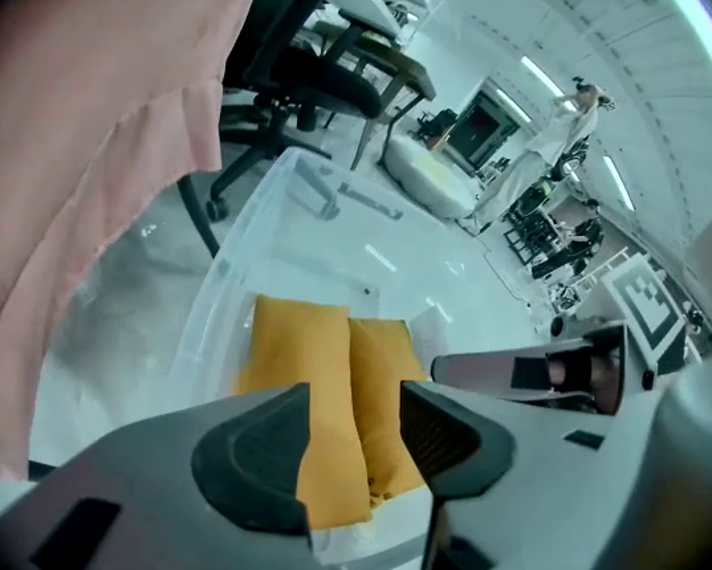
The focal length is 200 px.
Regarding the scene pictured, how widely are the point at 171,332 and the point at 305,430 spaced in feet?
1.465

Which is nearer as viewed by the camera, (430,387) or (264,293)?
(430,387)

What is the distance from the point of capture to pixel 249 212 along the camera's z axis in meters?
0.219

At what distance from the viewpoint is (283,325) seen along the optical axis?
31.6 centimetres

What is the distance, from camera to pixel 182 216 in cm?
44.7

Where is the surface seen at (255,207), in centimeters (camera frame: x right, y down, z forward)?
(-12.7, -9.8, 22.9)

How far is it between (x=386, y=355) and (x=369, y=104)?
0.554 metres

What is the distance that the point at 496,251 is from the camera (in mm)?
2021

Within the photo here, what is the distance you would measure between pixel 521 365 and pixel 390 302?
60.4cm

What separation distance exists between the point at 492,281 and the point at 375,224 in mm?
1442

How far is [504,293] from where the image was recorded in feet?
4.953

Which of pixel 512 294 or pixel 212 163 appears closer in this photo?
pixel 212 163

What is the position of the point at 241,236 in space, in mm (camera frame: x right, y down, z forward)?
(-124, -53, 199)

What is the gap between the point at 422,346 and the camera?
451 millimetres

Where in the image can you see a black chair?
(322, 81)

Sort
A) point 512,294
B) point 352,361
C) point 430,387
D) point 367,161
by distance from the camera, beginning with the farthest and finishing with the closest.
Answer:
point 512,294 > point 367,161 > point 352,361 > point 430,387

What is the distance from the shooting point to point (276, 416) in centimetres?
6.1

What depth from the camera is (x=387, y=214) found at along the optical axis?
48.6 centimetres
